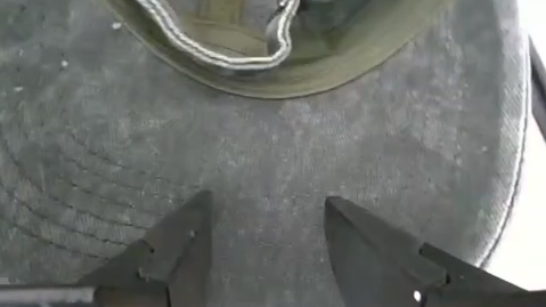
- What's the distance from my viewpoint to the brim at (263,184) in centimetres?
- Estimated at 11.5 cm.
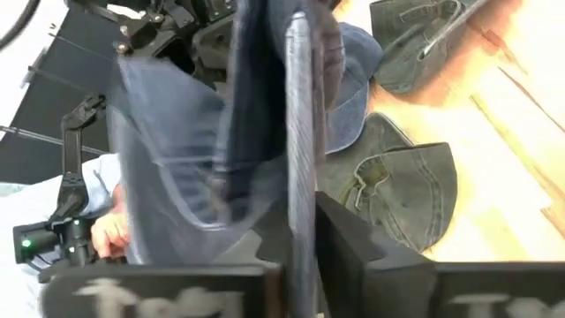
- What's the distance from my viewpoint to the hat at (300,159) in centimetres?
- Estimated at 7.8 cm.
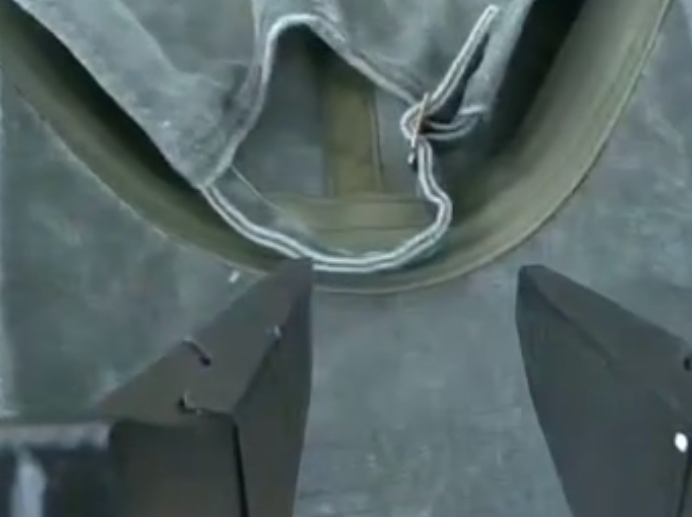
- What's the distance from my viewpoint to the flat brim at (400,394) in centimetres?
- Estimated at 13.5 cm.
